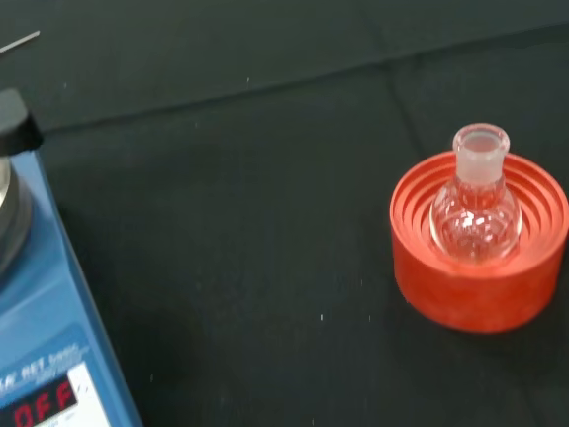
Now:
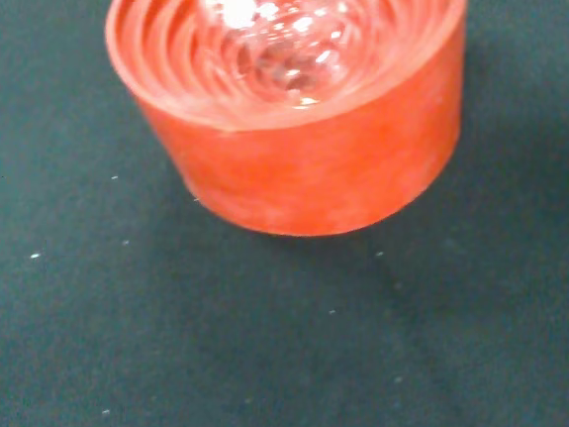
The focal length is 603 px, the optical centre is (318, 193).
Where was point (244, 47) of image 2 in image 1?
[454, 230]
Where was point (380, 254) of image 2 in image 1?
[509, 347]
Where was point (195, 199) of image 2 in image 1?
[407, 301]
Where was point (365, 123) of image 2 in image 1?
[514, 282]
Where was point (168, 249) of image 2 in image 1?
[393, 325]
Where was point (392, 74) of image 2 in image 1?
[530, 262]
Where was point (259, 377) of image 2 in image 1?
[443, 397]
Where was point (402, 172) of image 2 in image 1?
[526, 306]
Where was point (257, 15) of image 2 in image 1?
[462, 219]
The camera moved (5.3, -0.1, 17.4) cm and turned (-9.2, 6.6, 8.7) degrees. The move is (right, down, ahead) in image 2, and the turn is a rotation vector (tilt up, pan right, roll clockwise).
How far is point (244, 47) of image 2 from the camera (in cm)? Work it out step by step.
Match in image 1: (454, 230)
Lens distortion: small
With the camera's turn undone = (454, 230) rotated by (9.2, -6.6, -8.7) degrees = (380, 118)
Parallax in x = 380 - 244 = 136 px
Pixels from centre = 380 - 318 = 62 px
Depth = (focal length * move right - pixels from centre * move ahead) / parallax = (603 * 5.3 - 62 * 17.4) / 136 = (3195.9 - 1078.8) / 136 = 2117.1 / 136 = 15.6 cm
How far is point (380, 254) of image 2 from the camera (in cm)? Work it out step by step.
Match in image 1: (509, 347)
Lens distortion: small
With the camera's turn undone = (509, 347) rotated by (9.2, -6.6, -8.7) degrees = (444, 221)
Parallax in x = 444 - 380 = 64 px
Pixels from centre = 444 - 318 = 126 px
Depth = (focal length * move right - pixels from centre * move ahead) / parallax = (603 * 5.3 - 126 * 17.4) / 64 = (3195.9 - 2192.4) / 64 = 1003.5 / 64 = 15.7 cm
